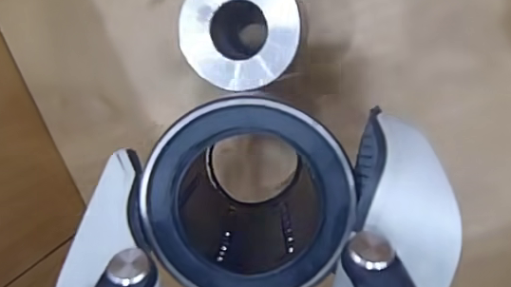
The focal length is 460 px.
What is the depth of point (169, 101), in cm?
20.1
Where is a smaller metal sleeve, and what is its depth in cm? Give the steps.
Position in the image: (275, 20)
Edges: (179, 28), (300, 28)
Size in the image = 300 - 179 = 121 px
Actual size ≈ 3.8 cm
Depth = focal length * actual size / size in the image = 460 * 3.8 / 121 = 14.4 cm
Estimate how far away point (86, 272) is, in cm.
9.7
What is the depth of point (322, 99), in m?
0.19
